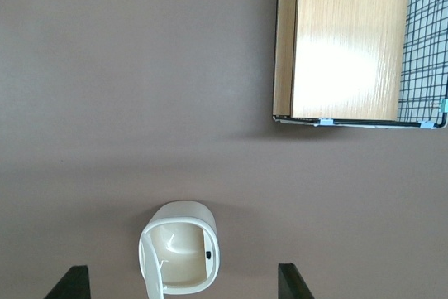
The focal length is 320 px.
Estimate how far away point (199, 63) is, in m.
0.623
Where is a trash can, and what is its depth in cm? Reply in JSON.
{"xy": [178, 242], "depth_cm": 65.7}
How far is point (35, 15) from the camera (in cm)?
61.7
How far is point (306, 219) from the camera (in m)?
0.655
